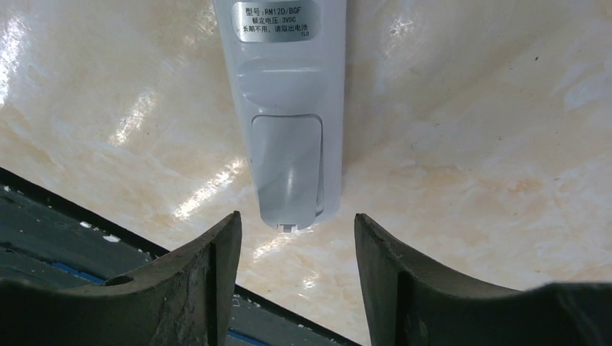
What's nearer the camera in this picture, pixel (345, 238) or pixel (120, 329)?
pixel (120, 329)
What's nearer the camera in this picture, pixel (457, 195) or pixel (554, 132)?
pixel (554, 132)
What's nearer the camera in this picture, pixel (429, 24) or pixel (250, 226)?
pixel (429, 24)
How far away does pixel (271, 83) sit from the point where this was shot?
11.1 centimetres
